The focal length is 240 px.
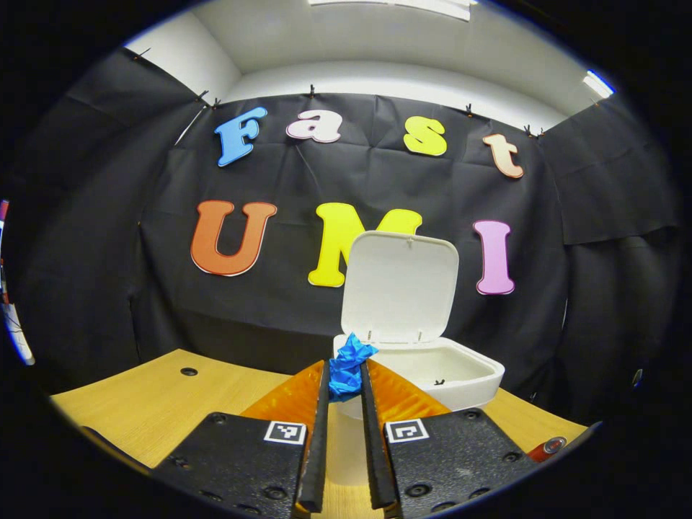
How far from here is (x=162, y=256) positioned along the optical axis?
1.954ft

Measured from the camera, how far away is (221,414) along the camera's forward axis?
0.197ft

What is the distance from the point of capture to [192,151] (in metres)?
0.664

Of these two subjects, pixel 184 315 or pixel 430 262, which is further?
pixel 184 315

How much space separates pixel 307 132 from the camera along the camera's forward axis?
2.438ft

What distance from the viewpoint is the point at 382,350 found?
330mm

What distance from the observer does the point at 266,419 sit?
0.070 metres

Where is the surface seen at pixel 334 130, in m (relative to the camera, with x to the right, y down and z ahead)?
(-0.042, -0.560, 0.749)

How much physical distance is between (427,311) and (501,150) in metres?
0.908

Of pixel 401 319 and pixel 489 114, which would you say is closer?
pixel 401 319

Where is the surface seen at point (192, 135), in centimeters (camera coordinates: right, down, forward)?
(-64.2, -59.2, 66.4)

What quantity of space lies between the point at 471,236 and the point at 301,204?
56.3cm

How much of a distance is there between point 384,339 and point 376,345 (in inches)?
0.73

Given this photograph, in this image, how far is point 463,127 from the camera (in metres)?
0.763

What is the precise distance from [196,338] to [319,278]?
1.575 ft

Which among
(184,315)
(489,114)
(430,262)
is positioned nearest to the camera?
(430,262)

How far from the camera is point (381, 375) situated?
121 millimetres

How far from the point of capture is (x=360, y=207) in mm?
700

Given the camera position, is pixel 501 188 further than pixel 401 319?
Yes

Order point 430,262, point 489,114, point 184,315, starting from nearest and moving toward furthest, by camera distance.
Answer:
point 430,262
point 184,315
point 489,114

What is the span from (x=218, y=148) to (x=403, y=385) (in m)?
0.993

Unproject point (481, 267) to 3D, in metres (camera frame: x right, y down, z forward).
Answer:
(0.445, 0.026, 0.661)

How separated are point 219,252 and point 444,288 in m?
0.649
